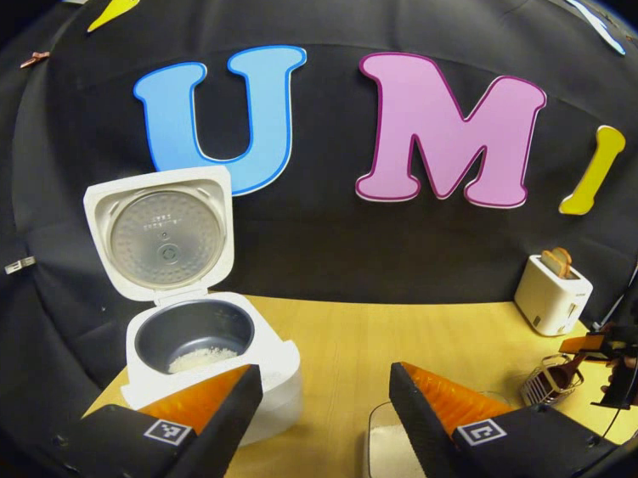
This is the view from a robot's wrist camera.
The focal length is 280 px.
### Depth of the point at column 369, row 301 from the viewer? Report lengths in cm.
67.1 centimeters.

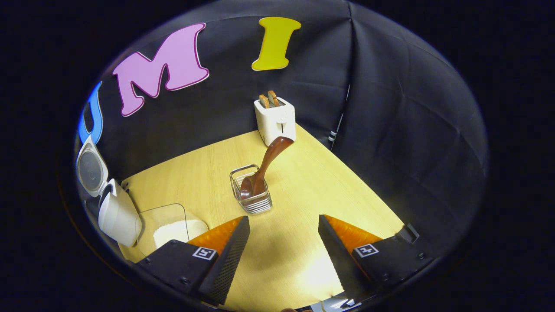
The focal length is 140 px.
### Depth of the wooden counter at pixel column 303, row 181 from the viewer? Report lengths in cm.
41.7 centimeters.

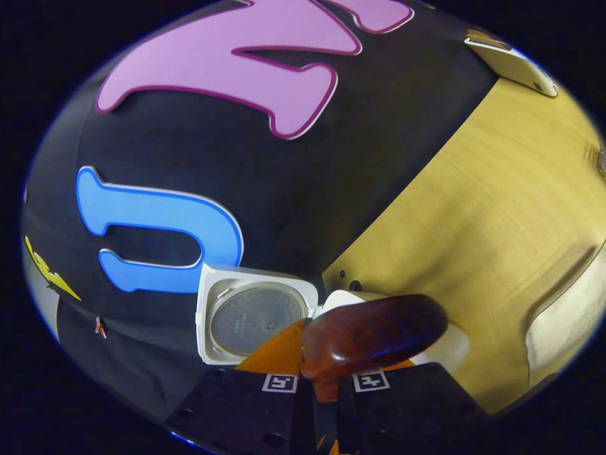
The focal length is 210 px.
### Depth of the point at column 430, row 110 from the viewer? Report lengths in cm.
26.4 centimeters.

